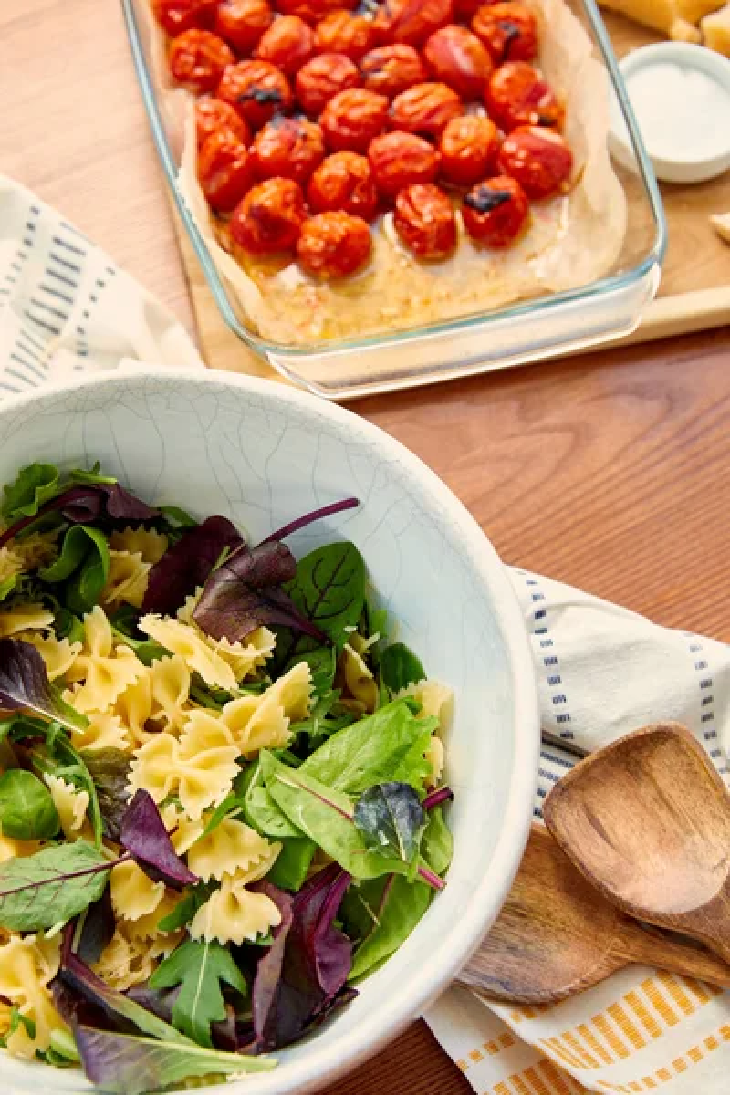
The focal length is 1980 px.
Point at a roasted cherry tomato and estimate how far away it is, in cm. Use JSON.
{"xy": [522, 97], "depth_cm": 85.4}
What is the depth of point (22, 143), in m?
0.813
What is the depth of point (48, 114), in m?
0.822
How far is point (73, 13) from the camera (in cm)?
84.8
